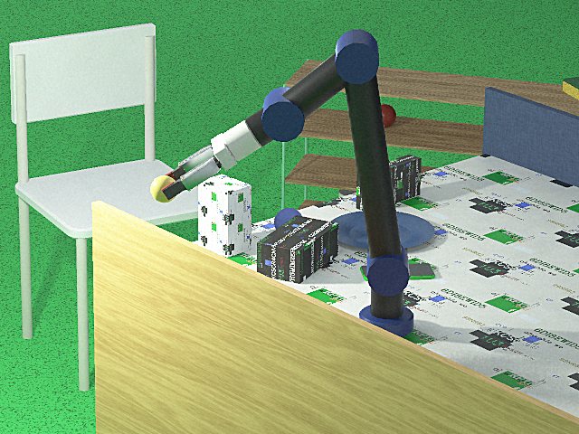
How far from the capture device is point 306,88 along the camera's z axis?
4.818 meters

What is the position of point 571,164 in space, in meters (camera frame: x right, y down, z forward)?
(0.672, -0.126, 5.804)

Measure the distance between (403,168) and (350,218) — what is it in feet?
0.676

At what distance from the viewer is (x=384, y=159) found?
485.6cm

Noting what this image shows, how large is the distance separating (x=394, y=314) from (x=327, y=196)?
2.857 m

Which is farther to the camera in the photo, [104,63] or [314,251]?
[104,63]

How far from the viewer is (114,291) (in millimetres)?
5244

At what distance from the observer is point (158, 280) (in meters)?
5.109

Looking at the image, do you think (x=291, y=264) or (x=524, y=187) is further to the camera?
(x=524, y=187)

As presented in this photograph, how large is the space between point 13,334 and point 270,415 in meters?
1.986

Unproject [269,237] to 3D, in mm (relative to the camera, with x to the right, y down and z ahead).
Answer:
(-44, 44, 5269)

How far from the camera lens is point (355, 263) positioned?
533.7 cm

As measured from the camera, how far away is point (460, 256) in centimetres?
538.5

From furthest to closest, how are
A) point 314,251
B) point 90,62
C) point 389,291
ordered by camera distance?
point 90,62
point 314,251
point 389,291

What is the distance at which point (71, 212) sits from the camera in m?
6.365

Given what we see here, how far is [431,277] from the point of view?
525.6 centimetres

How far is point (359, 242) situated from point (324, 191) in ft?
7.978

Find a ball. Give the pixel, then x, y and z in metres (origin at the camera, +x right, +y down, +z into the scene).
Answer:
(158, 187), at (-0.262, -0.059, 4.885)
